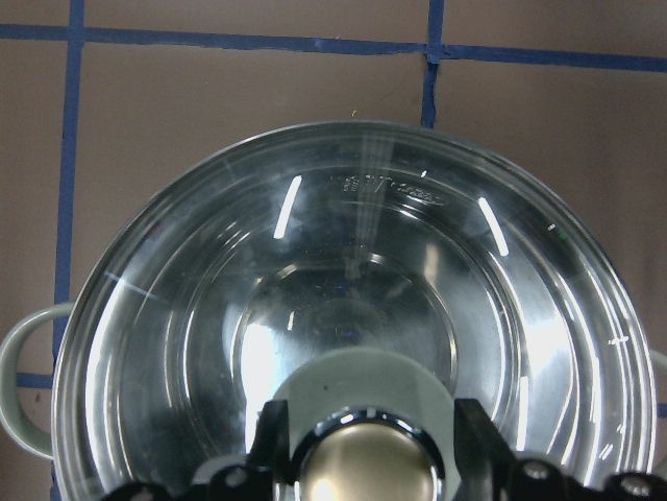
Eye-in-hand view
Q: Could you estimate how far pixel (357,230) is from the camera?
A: 27.2cm.
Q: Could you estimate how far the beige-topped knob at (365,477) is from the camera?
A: 13.9cm.
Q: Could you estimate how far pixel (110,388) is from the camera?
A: 20.8cm.
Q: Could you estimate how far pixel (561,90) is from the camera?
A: 33.0cm.
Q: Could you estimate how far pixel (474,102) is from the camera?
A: 33.0cm.
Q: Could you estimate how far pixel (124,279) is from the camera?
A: 20.2cm.
